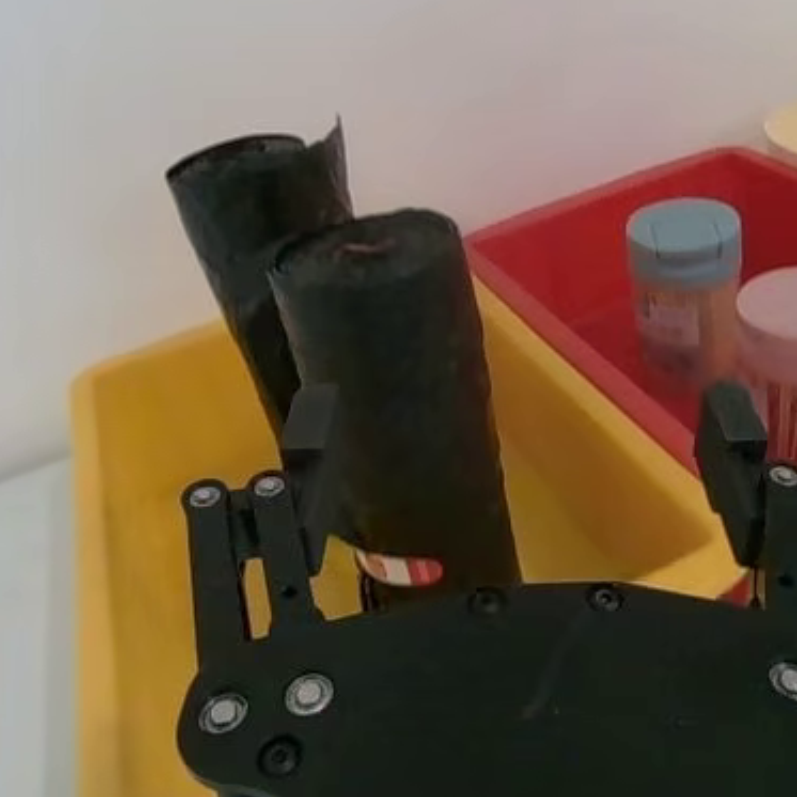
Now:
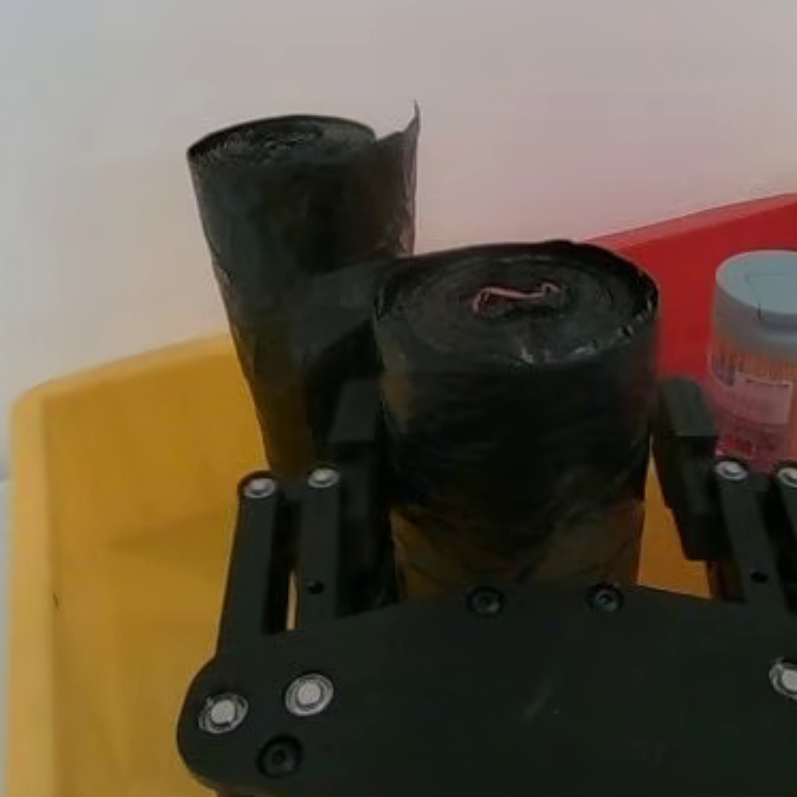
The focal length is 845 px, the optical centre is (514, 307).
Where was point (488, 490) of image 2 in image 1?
[352, 377]
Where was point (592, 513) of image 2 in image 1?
[430, 389]
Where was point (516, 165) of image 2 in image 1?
[465, 153]
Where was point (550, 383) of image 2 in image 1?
[374, 299]
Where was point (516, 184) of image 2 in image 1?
[468, 169]
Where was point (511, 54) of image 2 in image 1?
[446, 60]
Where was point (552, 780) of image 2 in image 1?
on the gripper
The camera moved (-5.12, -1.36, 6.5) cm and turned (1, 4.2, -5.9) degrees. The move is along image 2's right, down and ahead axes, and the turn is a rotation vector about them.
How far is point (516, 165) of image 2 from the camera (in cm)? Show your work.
In image 1: (465, 153)
Lens distortion: small
With the camera's turn undone = (465, 153) rotated by (-1, -4.2, 5.9) degrees = (418, 160)
Parallax in x = 418 - 516 = -98 px
Pixels from centre = 418 - 514 = -96 px
Depth = (focal length × move right - pixels from centre × move ahead) / parallax = (845 × (-5.12) - (-96) × 6.5) / (-98) = (-4326.4 - (-624)) / (-98) = -3702.4 / (-98) = 37.8 cm
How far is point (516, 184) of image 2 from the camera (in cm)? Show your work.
In image 1: (468, 169)
Lens distortion: small
With the camera's turn undone = (468, 169) rotated by (-1, -4.2, 5.9) degrees = (420, 176)
Parallax in x = 420 - 516 = -96 px
Pixels from centre = 420 - 514 = -94 px
Depth = (focal length × move right - pixels from centre × move ahead) / parallax = (845 × (-5.12) - (-94) × 6.5) / (-96) = (-4326.4 - (-611)) / (-96) = -3715.4 / (-96) = 38.7 cm
